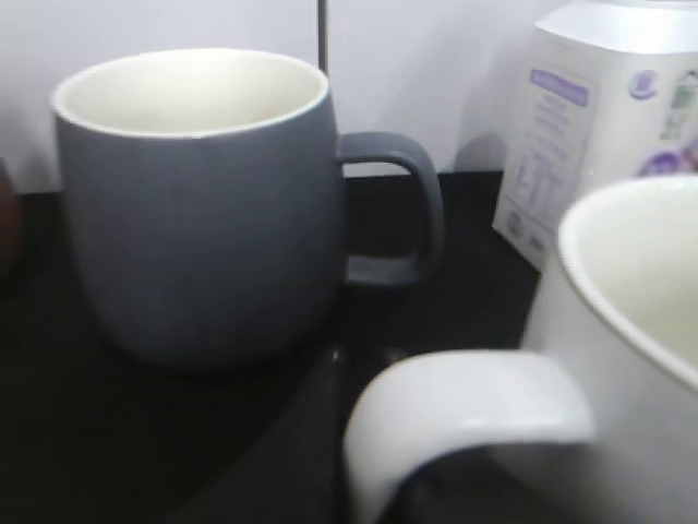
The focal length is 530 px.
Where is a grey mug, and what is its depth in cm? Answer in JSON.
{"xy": [195, 207], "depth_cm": 14.0}
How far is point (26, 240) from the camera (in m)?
0.234
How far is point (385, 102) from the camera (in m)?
0.276
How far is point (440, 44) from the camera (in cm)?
26.4
